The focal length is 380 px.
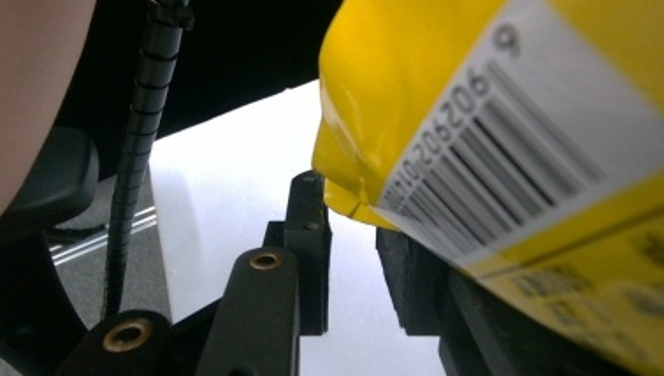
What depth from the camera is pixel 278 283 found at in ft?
0.23

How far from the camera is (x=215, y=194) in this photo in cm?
31.2

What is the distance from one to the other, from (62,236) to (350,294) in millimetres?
1180

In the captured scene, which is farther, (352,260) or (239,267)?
(352,260)

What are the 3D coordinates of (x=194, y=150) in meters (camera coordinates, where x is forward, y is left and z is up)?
(0.350, 0.128, 0.035)

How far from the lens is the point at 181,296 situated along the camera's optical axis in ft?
0.84

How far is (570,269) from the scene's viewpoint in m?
0.06

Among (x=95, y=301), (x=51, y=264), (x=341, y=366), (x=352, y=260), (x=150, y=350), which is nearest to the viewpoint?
(x=150, y=350)

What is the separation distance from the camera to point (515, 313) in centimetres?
6.3

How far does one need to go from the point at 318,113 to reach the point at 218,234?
0.481 feet

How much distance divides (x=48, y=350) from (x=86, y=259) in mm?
891

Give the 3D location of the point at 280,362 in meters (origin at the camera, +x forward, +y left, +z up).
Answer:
(0.053, 0.007, -0.024)

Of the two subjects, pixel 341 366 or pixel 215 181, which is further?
pixel 215 181

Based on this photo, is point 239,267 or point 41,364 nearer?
point 239,267

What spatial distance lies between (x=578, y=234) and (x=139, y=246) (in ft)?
3.97

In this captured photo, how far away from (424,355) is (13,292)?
0.29 metres

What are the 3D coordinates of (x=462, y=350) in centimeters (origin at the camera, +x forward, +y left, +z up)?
(7.6, -2.6, -3.2)

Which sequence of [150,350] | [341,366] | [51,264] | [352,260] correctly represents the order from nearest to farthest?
[150,350], [341,366], [352,260], [51,264]

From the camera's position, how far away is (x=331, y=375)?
212 millimetres

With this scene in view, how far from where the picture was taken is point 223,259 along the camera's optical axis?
0.889 feet

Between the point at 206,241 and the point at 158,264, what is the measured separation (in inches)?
34.15

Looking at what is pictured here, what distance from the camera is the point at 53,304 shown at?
11.79 inches

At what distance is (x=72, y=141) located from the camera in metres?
0.25
